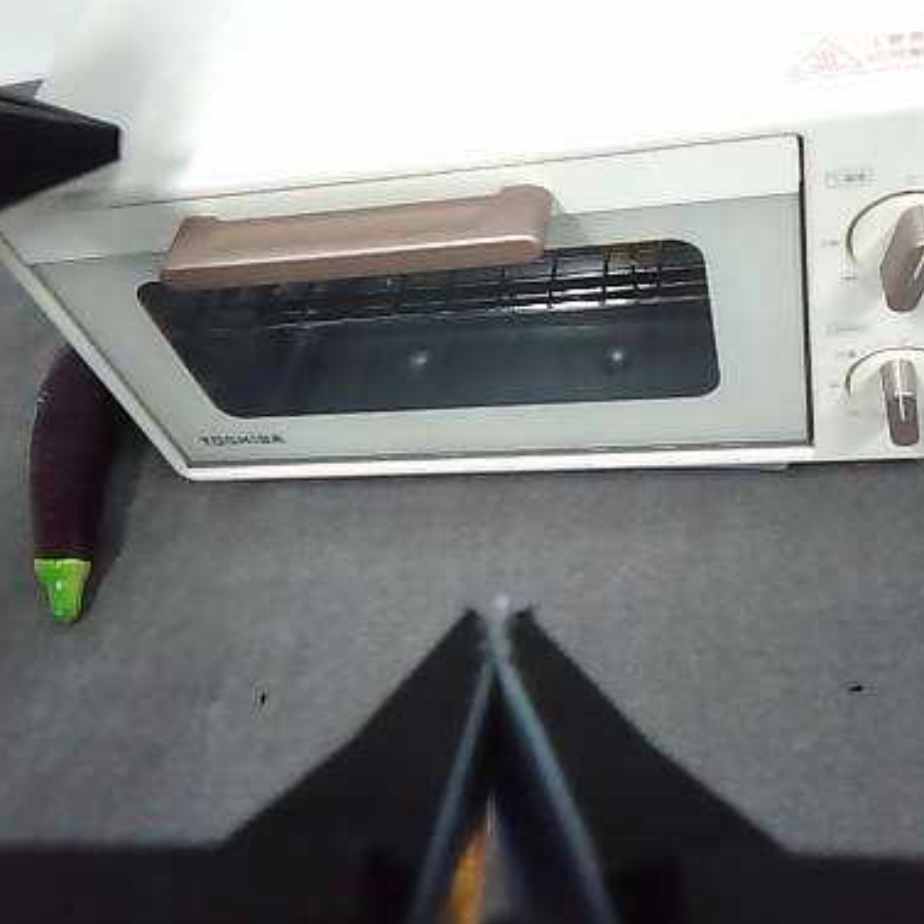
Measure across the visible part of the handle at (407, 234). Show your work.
Actual size ≈ 13.3 cm
Edge pixels: (166, 258), (546, 221)
Size in pixels = √((546 - 166)² + (258 - 221)²) = 382 px
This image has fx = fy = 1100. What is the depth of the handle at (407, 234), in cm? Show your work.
Distance = focal length × actual size / size in pixels = 1100 × 13.3 / 382 = 38.3 cm
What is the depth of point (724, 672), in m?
0.444
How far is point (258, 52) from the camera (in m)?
0.421
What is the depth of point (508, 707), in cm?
10.8
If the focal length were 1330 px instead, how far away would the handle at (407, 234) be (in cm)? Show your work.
Distance = focal length × actual size / size in pixels = 1330 × 13.3 / 382 = 46.3 cm
